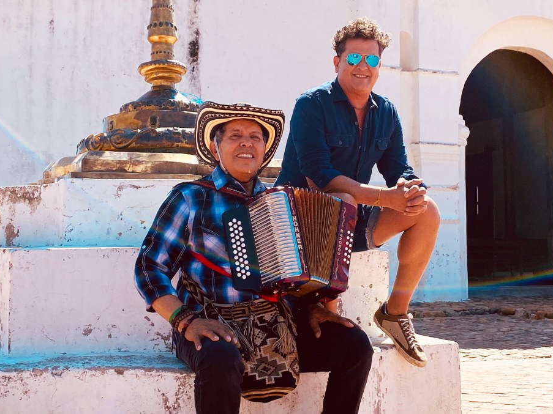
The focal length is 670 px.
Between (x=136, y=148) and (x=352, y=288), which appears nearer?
(x=352, y=288)

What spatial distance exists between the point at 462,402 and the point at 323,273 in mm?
1669

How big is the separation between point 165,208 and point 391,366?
4.29 feet

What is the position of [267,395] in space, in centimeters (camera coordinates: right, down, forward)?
(-3, 71, 253)

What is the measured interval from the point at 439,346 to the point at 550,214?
10395mm

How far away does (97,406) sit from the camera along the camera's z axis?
275 cm

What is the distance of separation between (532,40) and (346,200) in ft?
30.6

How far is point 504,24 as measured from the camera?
35.3 feet

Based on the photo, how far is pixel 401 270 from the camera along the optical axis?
3.14 metres

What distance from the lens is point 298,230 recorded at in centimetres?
258

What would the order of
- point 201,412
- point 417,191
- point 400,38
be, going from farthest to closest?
1. point 400,38
2. point 417,191
3. point 201,412

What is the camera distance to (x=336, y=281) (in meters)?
2.67

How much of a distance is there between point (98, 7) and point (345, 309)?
22.4 ft

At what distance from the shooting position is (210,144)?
2881mm

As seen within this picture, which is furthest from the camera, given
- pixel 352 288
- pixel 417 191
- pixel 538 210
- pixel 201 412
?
pixel 538 210

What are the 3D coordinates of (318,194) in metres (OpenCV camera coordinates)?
(0.17, -0.05, 2.71)

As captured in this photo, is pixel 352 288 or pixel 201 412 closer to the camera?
pixel 201 412

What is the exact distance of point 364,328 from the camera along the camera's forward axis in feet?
11.1

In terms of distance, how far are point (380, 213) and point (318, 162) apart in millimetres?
377

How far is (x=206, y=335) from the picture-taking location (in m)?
2.37

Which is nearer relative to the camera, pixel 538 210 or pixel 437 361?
pixel 437 361

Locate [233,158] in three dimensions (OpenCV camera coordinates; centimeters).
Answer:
(-17, -20, 274)

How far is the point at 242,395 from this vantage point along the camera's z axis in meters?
2.53
